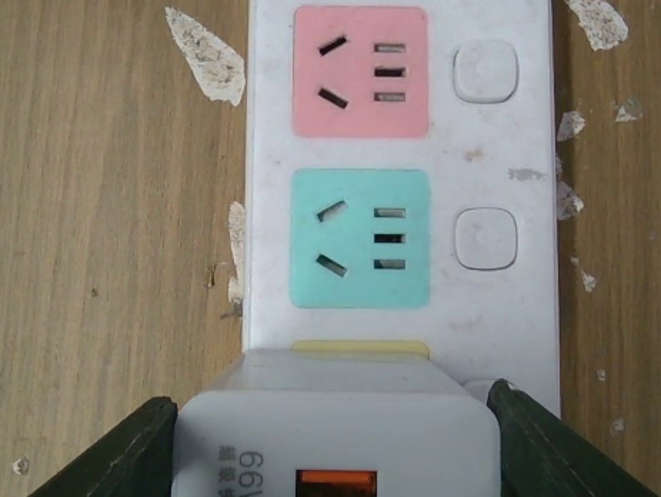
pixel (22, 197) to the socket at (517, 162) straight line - 14.3 cm.
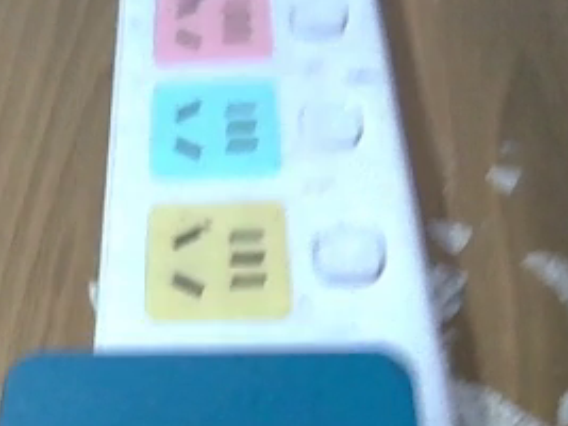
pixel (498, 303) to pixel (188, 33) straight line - 11.5 cm.
